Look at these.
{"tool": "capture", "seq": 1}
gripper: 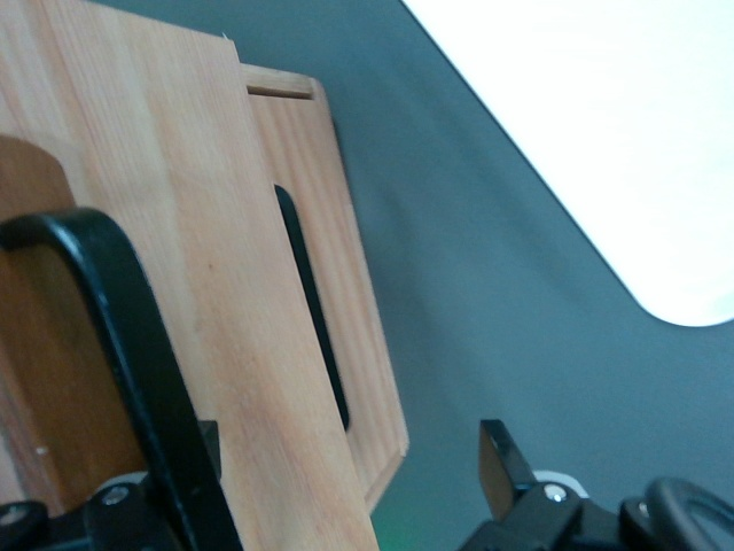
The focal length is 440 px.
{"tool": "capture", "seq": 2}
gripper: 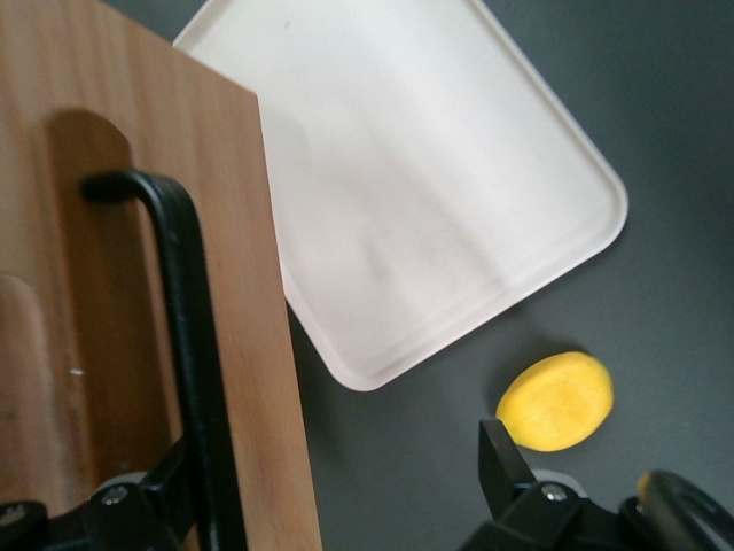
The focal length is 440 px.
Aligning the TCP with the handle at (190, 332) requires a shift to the left.
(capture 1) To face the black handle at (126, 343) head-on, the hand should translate 4.5 cm left and 4.5 cm up.
